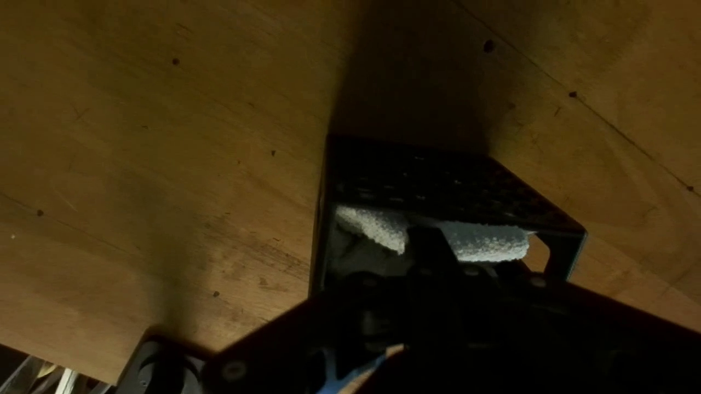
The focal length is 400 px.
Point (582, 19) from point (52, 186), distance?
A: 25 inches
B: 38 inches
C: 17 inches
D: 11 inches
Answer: C
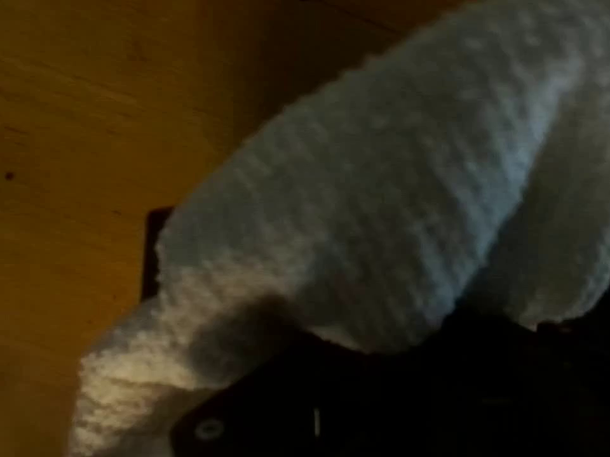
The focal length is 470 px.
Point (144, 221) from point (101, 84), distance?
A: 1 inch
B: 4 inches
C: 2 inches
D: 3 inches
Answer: D
